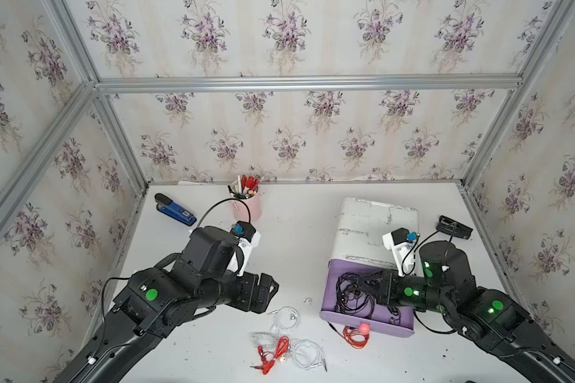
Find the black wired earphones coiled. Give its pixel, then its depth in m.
(394, 311), 0.767 m
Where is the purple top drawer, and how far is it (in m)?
(344, 300), 0.770 m
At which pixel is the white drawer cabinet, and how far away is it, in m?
(362, 225), 0.824 m
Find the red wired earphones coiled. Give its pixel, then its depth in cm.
(358, 337), 88.1 cm
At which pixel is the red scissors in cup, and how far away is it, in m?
(250, 183), 1.062 m
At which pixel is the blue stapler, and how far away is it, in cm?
(165, 206), 111.5 cm
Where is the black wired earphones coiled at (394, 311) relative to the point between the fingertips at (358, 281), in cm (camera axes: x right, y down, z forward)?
9.0, 7.7, 5.0
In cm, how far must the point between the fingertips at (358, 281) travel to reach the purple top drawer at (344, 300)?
7.9
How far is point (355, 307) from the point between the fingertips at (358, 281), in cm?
5.5
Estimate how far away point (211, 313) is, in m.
0.571
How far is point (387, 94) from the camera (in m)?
1.032
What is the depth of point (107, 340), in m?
0.411
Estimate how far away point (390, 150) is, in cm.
118.7
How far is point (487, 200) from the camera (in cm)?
118.5
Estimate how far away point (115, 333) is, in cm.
41.5
